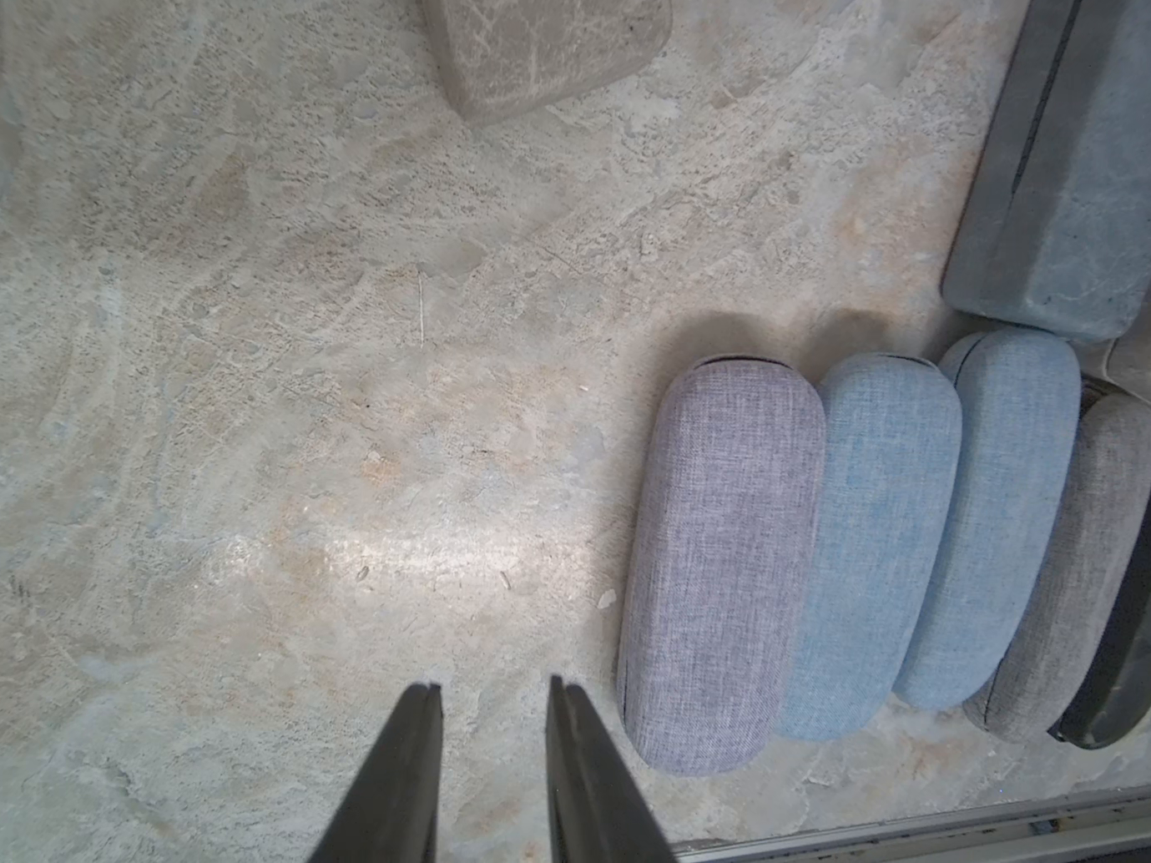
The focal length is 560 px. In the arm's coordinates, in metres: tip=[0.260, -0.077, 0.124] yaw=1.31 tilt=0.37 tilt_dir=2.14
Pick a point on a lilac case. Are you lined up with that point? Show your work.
Lilac case: pixel (714, 554)
Spot straight below the gripper: (417, 473)
Error right in the image ~ 0.102 m
Error up in the image ~ -0.029 m
Image right, in the arm's axes = (cos(yaw), sin(yaw)) = (cos(1.31), sin(1.31)) = (0.258, 0.966)
Image up, in the arm's axes = (-sin(yaw), cos(yaw)) = (-0.966, 0.258)
Move = error right * image right + error up * image up = 0.102 * (0.258, 0.966) + (-0.029) * (-0.966, 0.258) = (0.054, 0.091) m
New position = tip + move = (0.260, -0.077) + (0.054, 0.091) = (0.314, 0.014) m
Distance to move = sqrt(0.054**2 + 0.091**2) = 0.106 m
Lined up (within 0.02 m)? 0.106 >= 0.02, so no
